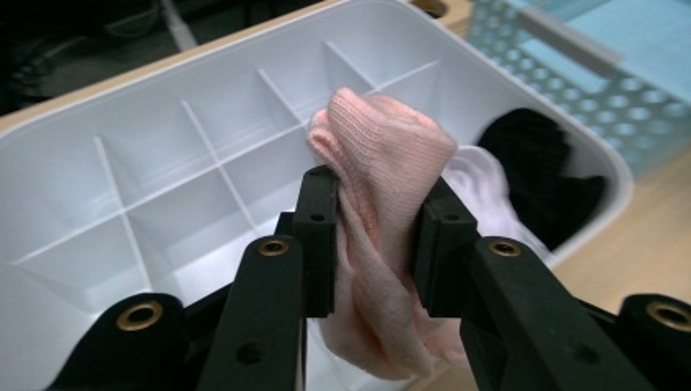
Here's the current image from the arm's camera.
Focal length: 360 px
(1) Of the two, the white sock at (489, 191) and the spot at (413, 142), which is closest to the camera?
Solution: Should be the spot at (413, 142).
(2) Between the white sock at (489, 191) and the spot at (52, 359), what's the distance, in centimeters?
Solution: Around 24.3 centimeters, point to point.
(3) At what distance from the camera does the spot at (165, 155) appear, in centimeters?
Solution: Roughly 28.1 centimeters.
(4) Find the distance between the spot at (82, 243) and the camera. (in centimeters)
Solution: It's roughly 20.6 centimeters from the lens.
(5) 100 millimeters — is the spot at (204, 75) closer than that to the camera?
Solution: no
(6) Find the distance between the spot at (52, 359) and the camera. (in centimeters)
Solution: 17.9 centimeters.
